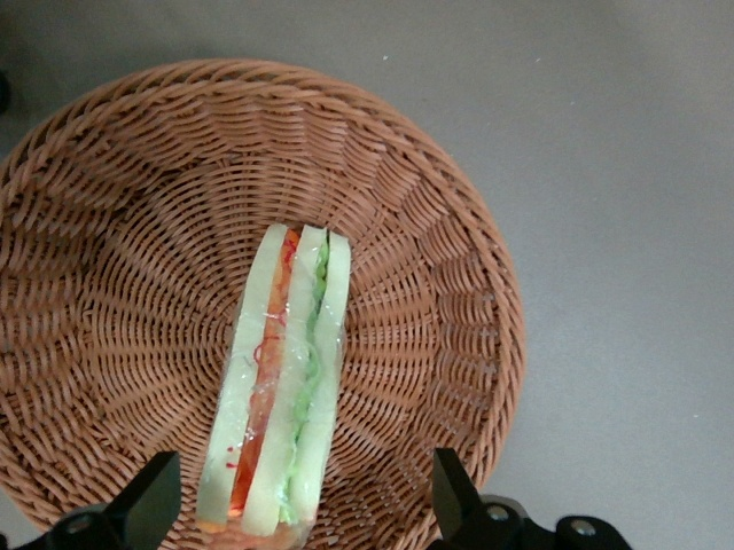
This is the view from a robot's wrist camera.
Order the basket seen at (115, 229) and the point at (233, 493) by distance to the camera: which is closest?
the point at (233, 493)
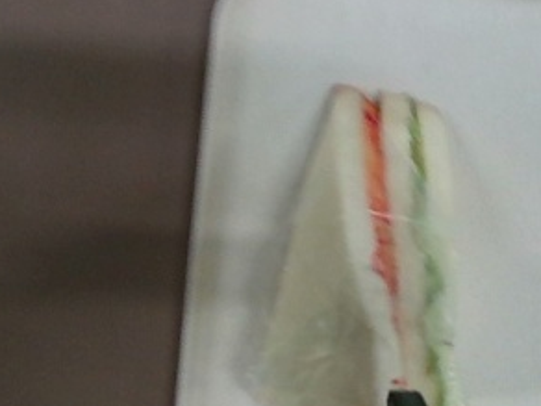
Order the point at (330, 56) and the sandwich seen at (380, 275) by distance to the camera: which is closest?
the sandwich seen at (380, 275)
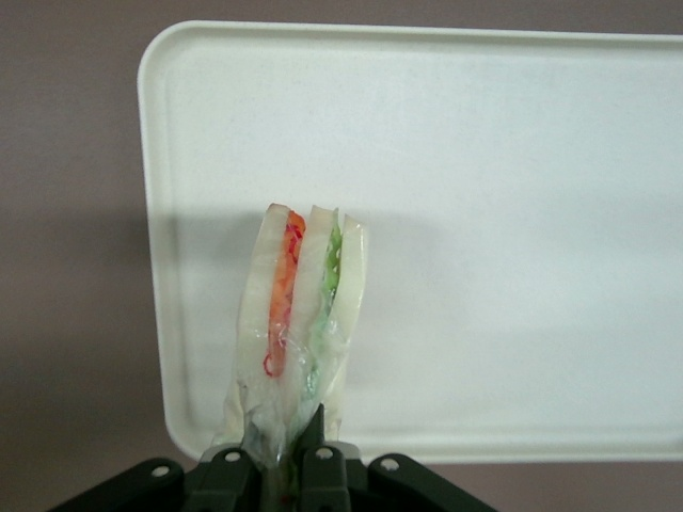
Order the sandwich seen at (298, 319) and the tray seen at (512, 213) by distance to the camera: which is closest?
the sandwich
